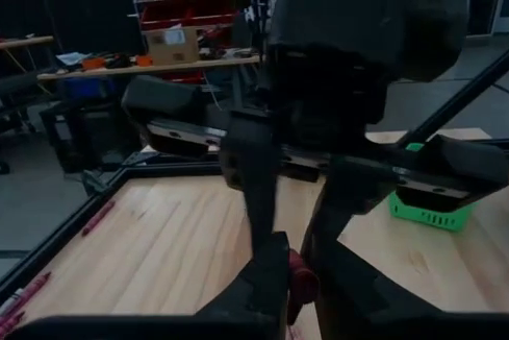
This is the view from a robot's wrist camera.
Suppose the image is cut in two down the middle and only the left piece is saved. Is the part of the green tray @ (x=450, y=220) in the saved piece?
no
After mirroring the image left-to-right, on which side of the gripper, left or right, would the red-pink crayon @ (x=35, y=286) sit?
right
